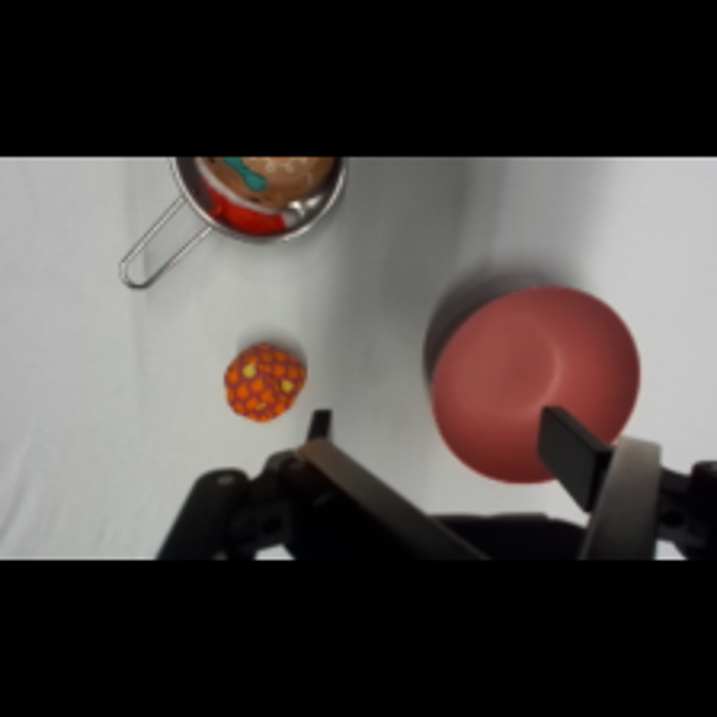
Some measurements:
what is distance of the ball at pixel (264, 382) to the camera
Use millimetres.
331mm
Which sits closer to the camera, the pan at pixel (200, 209) or the surface at (635, 446), in this frame?
the surface at (635, 446)
Estimate the real-world distance between the ball at pixel (264, 382) and the surface at (286, 353). Use millimetres.
33mm
What is the distance between the camera and the surface at (520, 456)? Use millimetres.
374mm
What's the depth of the surface at (286, 353) in this frame? Use millimetres.
345mm
Which of these is closer to the viewer: the surface at (299, 289) or the surface at (328, 206)?
the surface at (328, 206)
